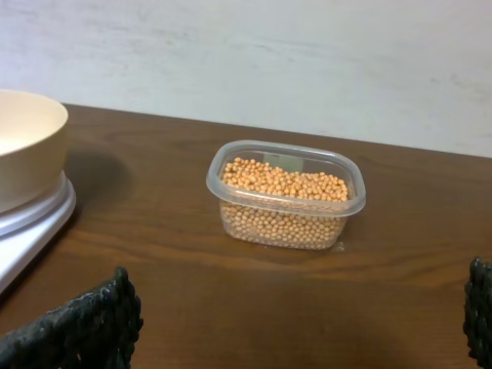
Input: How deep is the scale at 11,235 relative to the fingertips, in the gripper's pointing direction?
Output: The scale at 11,235: 16.4 cm.
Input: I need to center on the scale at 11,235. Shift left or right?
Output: Looks like left.
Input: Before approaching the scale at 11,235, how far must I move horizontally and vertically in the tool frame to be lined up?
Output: Move 24.3 cm left and 8.7 cm down.
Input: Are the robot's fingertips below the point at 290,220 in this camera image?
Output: Yes.
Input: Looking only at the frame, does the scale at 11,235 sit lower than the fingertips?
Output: No.
